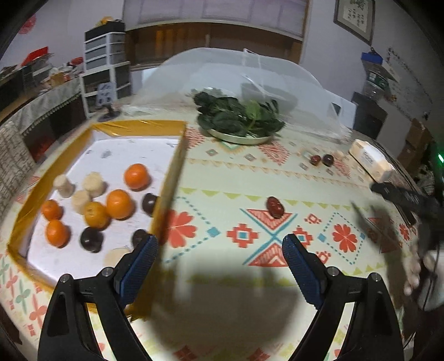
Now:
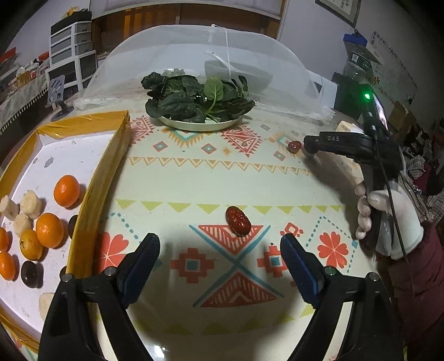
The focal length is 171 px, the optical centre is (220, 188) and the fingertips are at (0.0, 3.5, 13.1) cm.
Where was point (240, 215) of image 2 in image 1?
[278, 203]
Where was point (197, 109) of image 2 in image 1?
[241, 126]
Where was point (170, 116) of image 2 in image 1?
[219, 130]
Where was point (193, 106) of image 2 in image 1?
[238, 123]
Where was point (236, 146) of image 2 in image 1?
[270, 157]
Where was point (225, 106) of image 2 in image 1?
[262, 125]
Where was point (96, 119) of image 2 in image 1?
[155, 124]
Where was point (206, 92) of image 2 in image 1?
[248, 112]
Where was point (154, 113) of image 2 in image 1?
[205, 126]
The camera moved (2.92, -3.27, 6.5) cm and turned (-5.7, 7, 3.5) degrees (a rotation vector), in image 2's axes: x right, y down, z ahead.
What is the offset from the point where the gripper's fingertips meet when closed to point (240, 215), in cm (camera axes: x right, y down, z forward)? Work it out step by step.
In image 1: (278, 203)
Lens distortion: small
Without the rotation = (278, 203) rotated by (5.7, -7, -3.5) degrees = (256, 183)
Shift in y = 183 − 215 = -32 px
Pixels from centre = 183 − 188 = -5 px
Depth = (focal length × move down − pixels from centre × move ahead) / shift = (171 × (-3.27) − (-5) × 6.5) / (-32) = (-559.17 − (-32.5)) / (-32) = -526.67 / (-32) = 16.5 cm
Right of the camera = (x − centre x) × depth / focal length = (240 − 220) × 16.5 / 171 = 1.9 cm
Down from the camera = (y − centre y) × depth / focal length = (215 − 188) × 16.5 / 171 = 2.6 cm
Offset = (right, down, depth) − fingertips = (1.9, 2.6, 16.5) − (0.0, 3.5, 13.1) = (1.9, -0.9, 3.4) cm
If I closed now, would that point be between the fingertips? no
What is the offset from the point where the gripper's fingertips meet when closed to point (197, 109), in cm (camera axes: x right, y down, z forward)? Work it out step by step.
In image 1: (241, 126)
Lens distortion: too large to triangulate
Depth by eye ≈ 25.0 cm
Right of the camera ≈ -3.6 cm
Down from the camera ≈ -12.5 cm
Offset = (right, down, depth) − fingertips = (-3.6, -12.5, 25.0) − (0.0, 3.5, 13.1) = (-3.6, -16.0, 11.9) cm
If I closed now, would that point be between the fingertips? no
